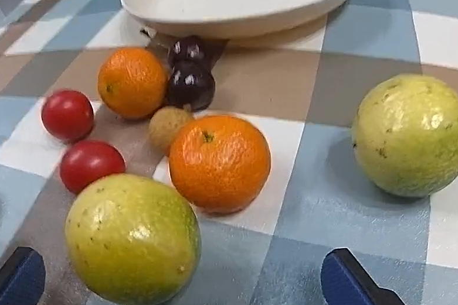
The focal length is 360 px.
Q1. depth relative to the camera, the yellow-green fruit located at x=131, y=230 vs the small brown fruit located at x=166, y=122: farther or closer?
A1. closer

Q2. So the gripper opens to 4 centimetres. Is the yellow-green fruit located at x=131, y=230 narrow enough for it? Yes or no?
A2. No

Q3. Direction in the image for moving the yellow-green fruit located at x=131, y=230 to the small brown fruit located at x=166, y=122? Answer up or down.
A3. up

